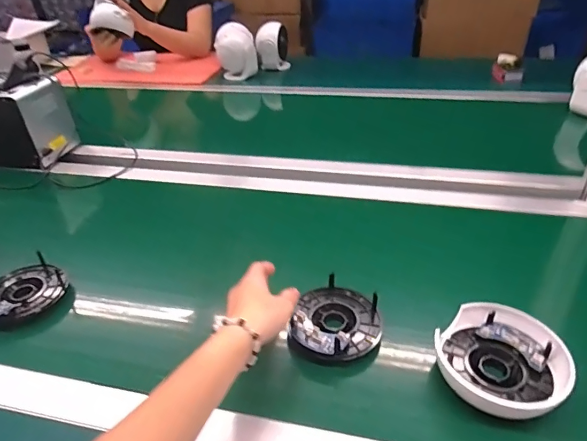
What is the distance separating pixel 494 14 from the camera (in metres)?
2.298

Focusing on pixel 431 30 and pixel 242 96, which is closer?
pixel 242 96

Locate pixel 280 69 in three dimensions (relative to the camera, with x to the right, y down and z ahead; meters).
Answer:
(-0.041, -0.494, 1.398)

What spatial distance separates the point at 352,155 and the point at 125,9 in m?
0.836

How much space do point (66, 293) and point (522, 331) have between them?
1.707ft

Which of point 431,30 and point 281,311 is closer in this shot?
point 281,311

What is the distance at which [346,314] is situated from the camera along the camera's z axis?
0.478 metres

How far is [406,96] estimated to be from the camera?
1266 mm

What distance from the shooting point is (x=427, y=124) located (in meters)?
1.286

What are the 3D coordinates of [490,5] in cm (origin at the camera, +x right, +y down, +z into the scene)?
(104.6, -114.0, 227.2)

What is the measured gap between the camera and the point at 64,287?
534 mm

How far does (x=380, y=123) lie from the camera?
53.21 inches

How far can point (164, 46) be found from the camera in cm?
151.0

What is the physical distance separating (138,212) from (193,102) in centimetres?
66.6

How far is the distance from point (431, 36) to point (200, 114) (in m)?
1.509

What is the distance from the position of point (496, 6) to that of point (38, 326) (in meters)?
2.572

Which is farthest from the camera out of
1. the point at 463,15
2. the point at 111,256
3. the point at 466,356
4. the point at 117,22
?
the point at 463,15

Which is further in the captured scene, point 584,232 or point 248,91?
point 248,91

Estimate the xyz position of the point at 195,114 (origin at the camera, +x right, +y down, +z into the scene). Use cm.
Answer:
(-36.1, -39.1, 158.4)

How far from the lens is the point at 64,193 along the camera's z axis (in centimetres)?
88.8

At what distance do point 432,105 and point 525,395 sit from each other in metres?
1.010

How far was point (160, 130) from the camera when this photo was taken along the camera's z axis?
152.3cm

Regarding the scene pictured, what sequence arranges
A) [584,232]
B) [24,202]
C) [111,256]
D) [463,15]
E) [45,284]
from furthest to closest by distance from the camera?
[463,15] → [111,256] → [24,202] → [584,232] → [45,284]
